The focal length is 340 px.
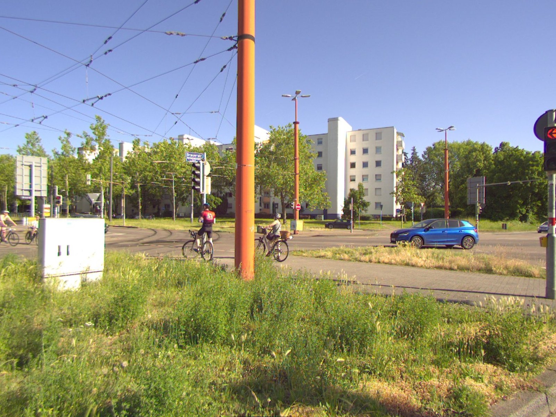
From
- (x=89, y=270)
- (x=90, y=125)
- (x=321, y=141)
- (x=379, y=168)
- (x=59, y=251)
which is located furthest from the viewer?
(x=321, y=141)

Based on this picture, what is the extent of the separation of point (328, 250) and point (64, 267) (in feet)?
31.0

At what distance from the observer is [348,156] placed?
74292mm

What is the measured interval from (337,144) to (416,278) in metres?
65.2

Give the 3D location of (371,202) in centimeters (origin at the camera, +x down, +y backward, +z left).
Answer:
(-116, -7208, -1938)

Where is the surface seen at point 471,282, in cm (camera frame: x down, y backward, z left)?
(160, -789, -434)

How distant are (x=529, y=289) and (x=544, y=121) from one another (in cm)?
326

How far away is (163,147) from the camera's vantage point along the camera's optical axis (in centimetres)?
6292

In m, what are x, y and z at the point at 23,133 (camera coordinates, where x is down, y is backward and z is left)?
(-11.52, -52.88, 40.52)

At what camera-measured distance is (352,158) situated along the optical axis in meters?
73.9

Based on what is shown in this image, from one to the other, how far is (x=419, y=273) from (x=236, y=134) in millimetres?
5748

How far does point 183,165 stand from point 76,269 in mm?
55715

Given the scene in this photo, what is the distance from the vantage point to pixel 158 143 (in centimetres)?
6324

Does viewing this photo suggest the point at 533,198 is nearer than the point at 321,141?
Yes

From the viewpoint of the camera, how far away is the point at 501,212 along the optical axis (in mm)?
59470

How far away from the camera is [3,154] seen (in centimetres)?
6003

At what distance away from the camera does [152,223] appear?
139 feet

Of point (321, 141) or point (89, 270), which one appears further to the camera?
point (321, 141)

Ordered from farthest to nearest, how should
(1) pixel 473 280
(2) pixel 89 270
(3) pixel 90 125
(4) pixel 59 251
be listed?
1. (3) pixel 90 125
2. (1) pixel 473 280
3. (2) pixel 89 270
4. (4) pixel 59 251

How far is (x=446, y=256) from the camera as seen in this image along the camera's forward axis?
11057 millimetres

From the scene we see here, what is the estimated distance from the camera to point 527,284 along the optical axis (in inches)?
313

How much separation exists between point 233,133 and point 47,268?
458 cm

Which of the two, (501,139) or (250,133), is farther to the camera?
(501,139)
